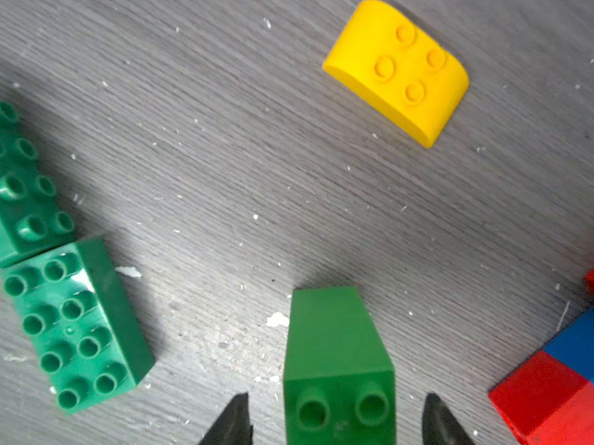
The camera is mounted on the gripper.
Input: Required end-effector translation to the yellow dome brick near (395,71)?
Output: Right 0.020m, up 0.076m, forward 0.088m.
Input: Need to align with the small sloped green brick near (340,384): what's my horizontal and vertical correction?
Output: Left 0.001m, up 0.012m.
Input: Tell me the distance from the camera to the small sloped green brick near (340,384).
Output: 0.088m.
